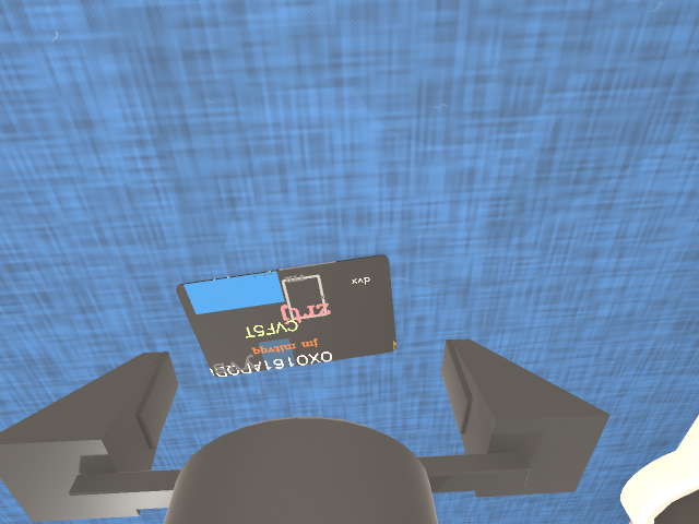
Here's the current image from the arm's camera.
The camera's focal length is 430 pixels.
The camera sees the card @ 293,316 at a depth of 0.19 m.
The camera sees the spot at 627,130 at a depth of 0.15 m.
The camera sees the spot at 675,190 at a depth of 0.17 m.
